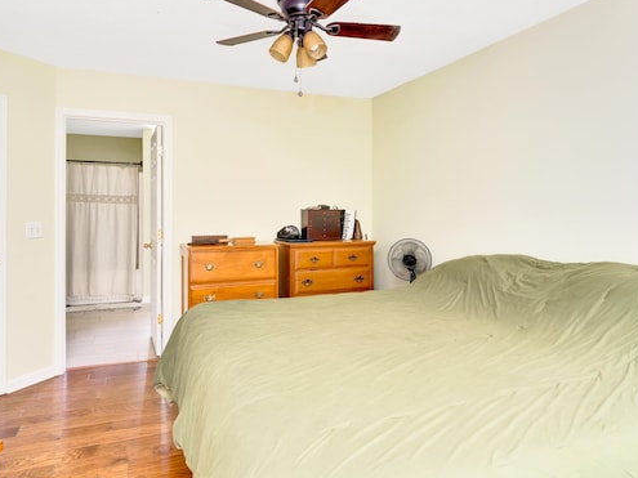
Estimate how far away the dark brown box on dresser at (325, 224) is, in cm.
373.4
